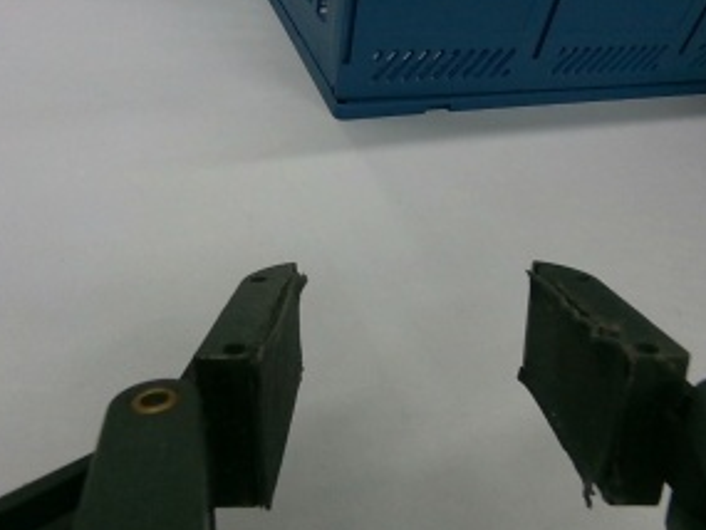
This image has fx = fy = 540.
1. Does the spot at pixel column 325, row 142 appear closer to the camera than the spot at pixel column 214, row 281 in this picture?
no
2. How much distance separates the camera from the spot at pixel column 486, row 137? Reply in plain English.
That's 8.5 inches.
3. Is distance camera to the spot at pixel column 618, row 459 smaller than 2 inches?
no
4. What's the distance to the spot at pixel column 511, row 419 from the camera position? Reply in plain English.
It's roughly 5.1 inches from the lens.
